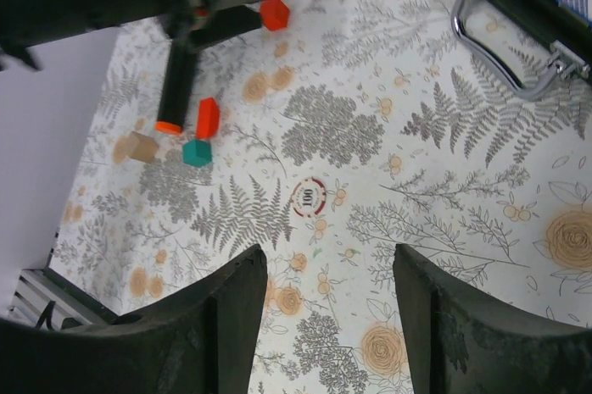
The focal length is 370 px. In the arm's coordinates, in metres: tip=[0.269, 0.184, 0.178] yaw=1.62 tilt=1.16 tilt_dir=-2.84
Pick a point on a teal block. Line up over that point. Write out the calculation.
Teal block: at (197, 148)
Spot straight below the gripper: (443, 269)
Gap right in the image: about -0.278 m
Gap up in the image: about 0.153 m
Image right, in the arm's axes = (cos(yaw), sin(yaw)) = (cos(1.62), sin(1.62)) = (-0.049, 0.999)
Image up, in the arm's axes = (-sin(yaw), cos(yaw)) = (-0.999, -0.049)
Move = gap right * image right + gap up * image up = -0.278 * (-0.049, 0.999) + 0.153 * (-0.999, -0.049) = (-0.139, -0.285) m
Target = tip + move = (0.269, 0.184) + (-0.139, -0.285) = (0.130, -0.101) m
Length of the move = sqrt((-0.139)^2 + (-0.285)^2) = 0.317 m
Lined up to begin with (within 0.02 m)? 0.317 >= 0.02, so no
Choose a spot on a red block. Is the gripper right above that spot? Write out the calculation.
Red block: at (209, 114)
Spot straight below the gripper: (443, 269)
Gap right in the image: about -0.268 m
Gap up in the image: about 0.197 m
Image right, in the arm's axes = (cos(yaw), sin(yaw)) = (cos(1.62), sin(1.62)) = (-0.049, 0.999)
Image up, in the arm's axes = (-sin(yaw), cos(yaw)) = (-0.999, -0.049)
Move = gap right * image right + gap up * image up = -0.268 * (-0.049, 0.999) + 0.197 * (-0.999, -0.049) = (-0.184, -0.277) m
Target = tip + move = (0.269, 0.184) + (-0.184, -0.277) = (0.085, -0.093) m
Length of the move = sqrt((-0.184)^2 + (-0.277)^2) = 0.333 m
Lined up (within 0.02 m)? 0.333 >= 0.02, so no
